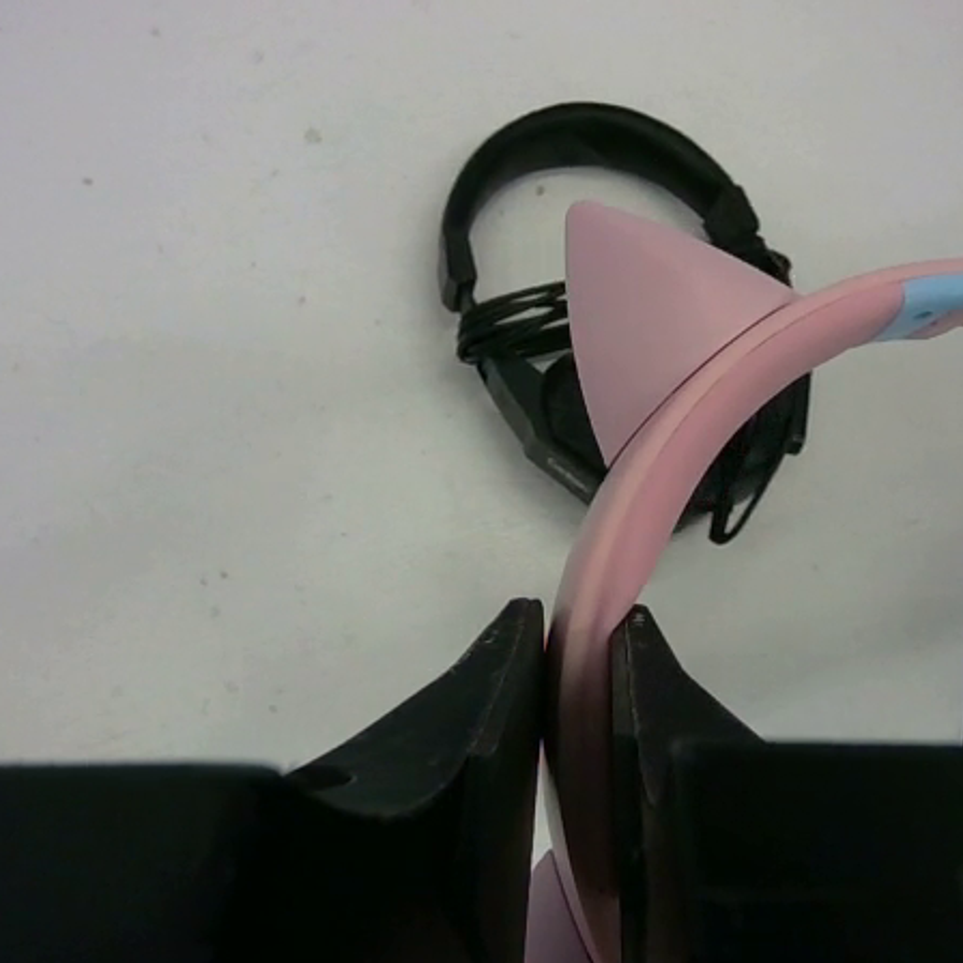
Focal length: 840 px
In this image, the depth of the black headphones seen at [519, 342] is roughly 35.3 cm.
